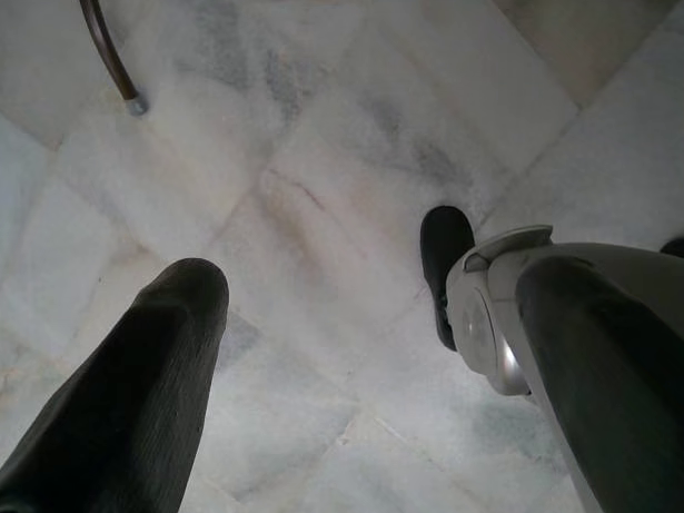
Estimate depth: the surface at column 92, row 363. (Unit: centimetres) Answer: 6.5 cm
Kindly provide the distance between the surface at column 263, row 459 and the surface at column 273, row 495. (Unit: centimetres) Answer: 5.7 cm
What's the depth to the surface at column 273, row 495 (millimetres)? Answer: 656 mm
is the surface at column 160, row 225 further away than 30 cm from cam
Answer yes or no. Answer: yes
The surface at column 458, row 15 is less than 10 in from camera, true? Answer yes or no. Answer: no
